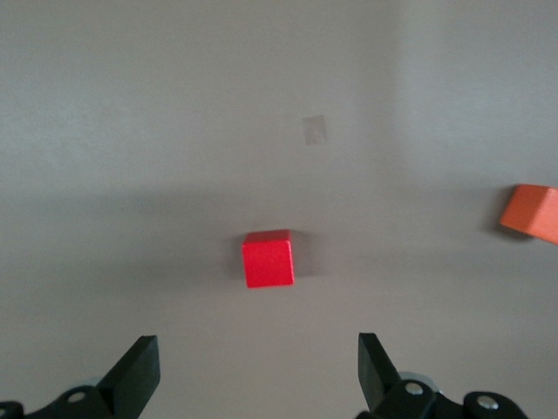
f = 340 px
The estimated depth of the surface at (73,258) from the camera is 0.398 m.
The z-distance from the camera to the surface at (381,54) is 0.352 m.
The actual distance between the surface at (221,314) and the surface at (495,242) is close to 0.332 m.
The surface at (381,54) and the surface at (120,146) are 0.299 m apart.
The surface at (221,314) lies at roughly 0.407 m from the camera.
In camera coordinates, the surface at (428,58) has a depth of 0.352 m.
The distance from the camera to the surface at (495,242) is 0.385 m.
